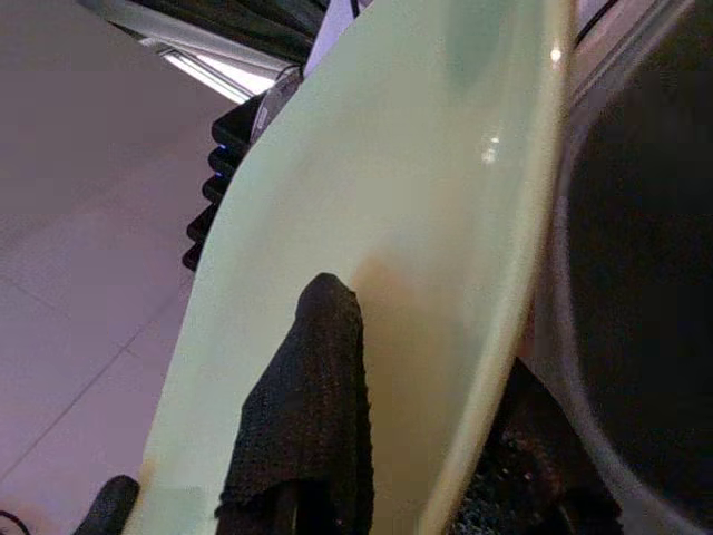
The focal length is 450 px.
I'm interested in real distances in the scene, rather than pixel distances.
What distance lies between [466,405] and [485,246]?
26 millimetres

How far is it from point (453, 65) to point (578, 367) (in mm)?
159

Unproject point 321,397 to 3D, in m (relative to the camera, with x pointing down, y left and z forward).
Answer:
(0.019, 0.005, 0.063)

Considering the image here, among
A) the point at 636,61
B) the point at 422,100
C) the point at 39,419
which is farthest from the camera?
the point at 39,419

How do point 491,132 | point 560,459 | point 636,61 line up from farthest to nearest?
point 636,61, point 491,132, point 560,459

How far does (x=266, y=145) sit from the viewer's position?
0.769 feet

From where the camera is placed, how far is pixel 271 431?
61mm

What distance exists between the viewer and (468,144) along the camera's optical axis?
0.09m

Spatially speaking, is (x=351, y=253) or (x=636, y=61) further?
(x=636, y=61)

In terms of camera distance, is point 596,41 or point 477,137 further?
point 596,41

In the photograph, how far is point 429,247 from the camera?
9.5 centimetres

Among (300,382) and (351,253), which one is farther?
(351,253)

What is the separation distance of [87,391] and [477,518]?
85.0 centimetres

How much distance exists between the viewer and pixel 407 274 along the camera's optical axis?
99mm

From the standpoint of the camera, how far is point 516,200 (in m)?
0.07

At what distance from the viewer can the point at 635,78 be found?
12.82 inches

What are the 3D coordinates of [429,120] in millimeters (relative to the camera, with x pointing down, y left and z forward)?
(-35, -18, 112)

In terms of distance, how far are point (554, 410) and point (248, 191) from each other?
0.672 feet

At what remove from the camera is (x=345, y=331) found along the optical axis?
0.07m

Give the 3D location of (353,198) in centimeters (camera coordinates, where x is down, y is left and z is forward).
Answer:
(-1.9, 0.1, 13.8)

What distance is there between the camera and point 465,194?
0.09 m

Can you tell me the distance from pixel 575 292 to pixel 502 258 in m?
0.21
